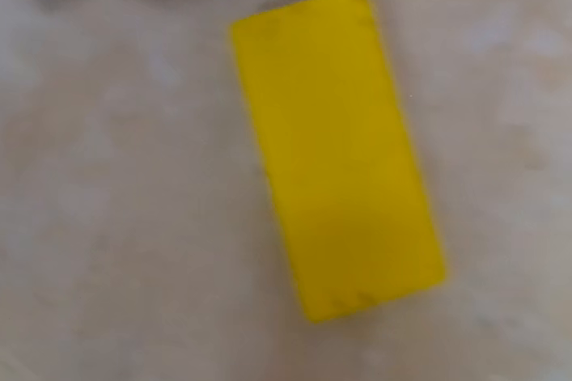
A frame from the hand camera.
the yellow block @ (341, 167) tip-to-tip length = 60 millimetres
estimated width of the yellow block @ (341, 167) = 30 millimetres
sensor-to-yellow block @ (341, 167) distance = 110 millimetres
